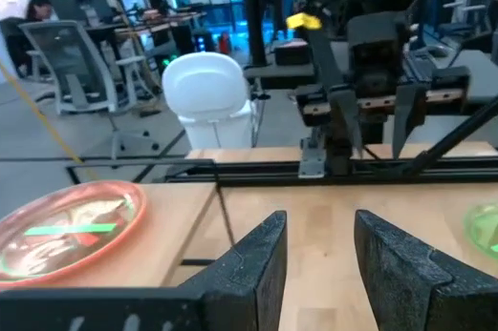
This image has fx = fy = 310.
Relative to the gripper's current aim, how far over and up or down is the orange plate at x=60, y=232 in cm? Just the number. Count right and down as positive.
[-25.9, 11.3]
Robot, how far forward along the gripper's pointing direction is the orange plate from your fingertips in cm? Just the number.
18.8
